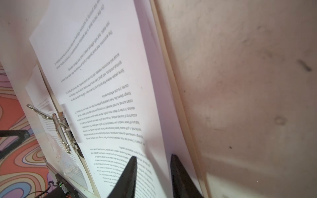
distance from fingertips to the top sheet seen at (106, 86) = 8.4 centimetres.
